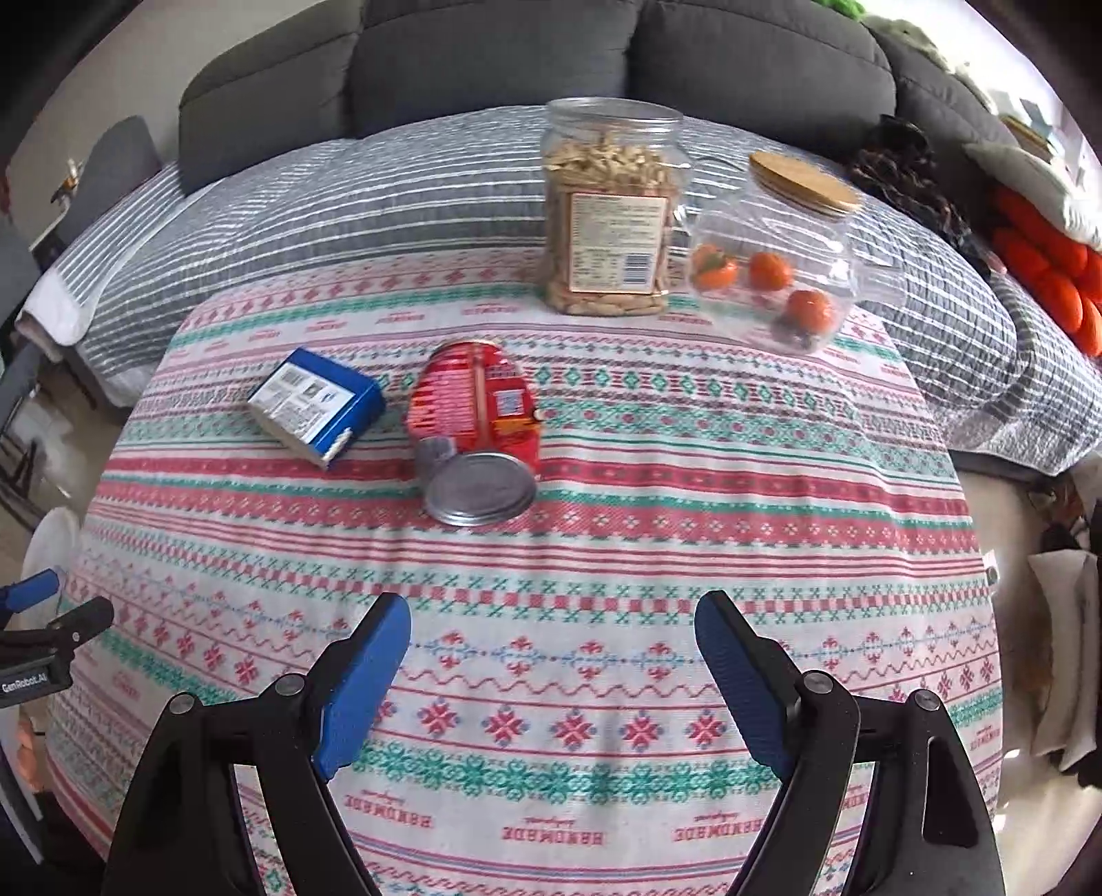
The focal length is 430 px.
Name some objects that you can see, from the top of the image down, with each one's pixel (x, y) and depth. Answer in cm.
1. clear jar of peanuts: [617, 174], 19.6 cm
2. glass jar wooden lid: [802, 182], 17.6 cm
3. orange tomato: [713, 269], 28.1 cm
4. orange tomato: [768, 271], 26.8 cm
5. orange tomato: [811, 311], 26.4 cm
6. blue box: [316, 405], 21.6 cm
7. red tin can: [473, 423], 19.8 cm

